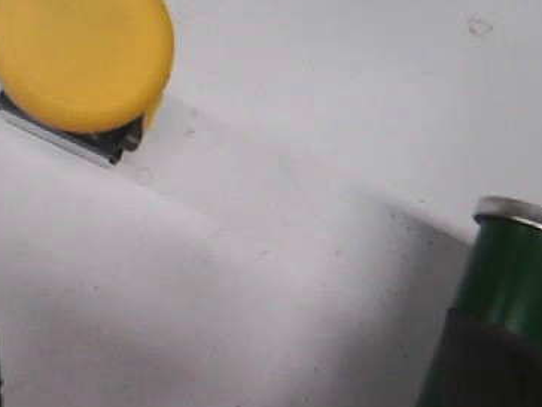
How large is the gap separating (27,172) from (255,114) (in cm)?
7.4

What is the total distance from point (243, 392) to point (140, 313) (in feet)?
0.133

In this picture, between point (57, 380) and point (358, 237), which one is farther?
point (358, 237)

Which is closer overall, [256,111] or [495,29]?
[256,111]

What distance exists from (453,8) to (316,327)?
11.9 cm

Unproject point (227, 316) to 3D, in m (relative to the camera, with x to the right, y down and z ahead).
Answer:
(-0.014, 0.035, 0.228)

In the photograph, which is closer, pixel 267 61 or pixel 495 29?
pixel 267 61

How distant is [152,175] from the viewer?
22.5cm

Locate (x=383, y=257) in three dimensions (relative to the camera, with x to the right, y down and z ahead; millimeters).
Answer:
(37, 18, 243)

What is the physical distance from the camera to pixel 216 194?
0.754ft

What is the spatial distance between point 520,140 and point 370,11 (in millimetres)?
69

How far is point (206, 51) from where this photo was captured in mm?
232

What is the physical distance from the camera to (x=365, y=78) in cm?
24.7

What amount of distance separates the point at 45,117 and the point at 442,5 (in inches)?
6.26

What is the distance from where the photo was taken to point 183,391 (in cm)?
22.3

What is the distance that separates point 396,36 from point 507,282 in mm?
104

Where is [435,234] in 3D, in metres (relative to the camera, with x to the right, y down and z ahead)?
(0.055, 0.010, 0.249)

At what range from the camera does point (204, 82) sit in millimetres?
232

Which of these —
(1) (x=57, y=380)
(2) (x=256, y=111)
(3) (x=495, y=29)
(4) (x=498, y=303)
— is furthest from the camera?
(3) (x=495, y=29)

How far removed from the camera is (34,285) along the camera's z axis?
21.3 cm

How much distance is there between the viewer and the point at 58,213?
0.216m

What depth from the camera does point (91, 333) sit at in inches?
8.53

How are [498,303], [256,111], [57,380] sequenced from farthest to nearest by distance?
1. [256,111]
2. [57,380]
3. [498,303]
